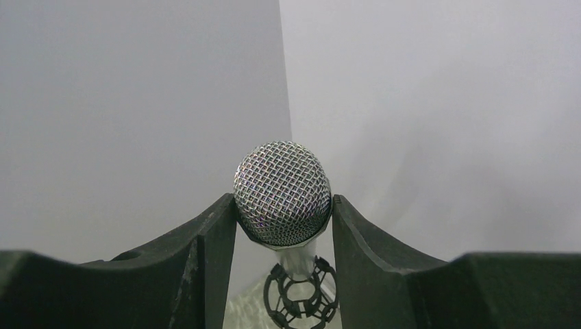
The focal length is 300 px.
Q1. What's the silver microphone's width, in cm?
A1. 4.8

